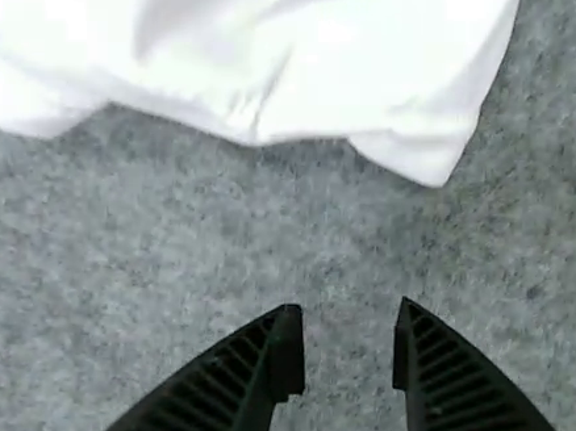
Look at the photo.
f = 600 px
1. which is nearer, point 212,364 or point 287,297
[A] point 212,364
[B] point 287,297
[A] point 212,364
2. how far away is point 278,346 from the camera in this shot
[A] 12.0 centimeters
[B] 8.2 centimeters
[A] 12.0 centimeters
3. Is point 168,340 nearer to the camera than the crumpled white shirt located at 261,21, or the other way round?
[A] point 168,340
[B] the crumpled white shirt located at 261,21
[B] the crumpled white shirt located at 261,21
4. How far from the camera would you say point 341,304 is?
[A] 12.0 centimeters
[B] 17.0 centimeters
[B] 17.0 centimeters
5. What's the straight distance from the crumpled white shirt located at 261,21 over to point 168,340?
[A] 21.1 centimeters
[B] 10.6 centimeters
[B] 10.6 centimeters
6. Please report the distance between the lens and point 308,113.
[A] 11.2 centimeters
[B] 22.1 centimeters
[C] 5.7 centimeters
[A] 11.2 centimeters
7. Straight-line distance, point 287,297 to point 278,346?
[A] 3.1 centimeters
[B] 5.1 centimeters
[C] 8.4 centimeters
[B] 5.1 centimeters
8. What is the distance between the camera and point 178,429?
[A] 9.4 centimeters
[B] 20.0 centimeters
[A] 9.4 centimeters
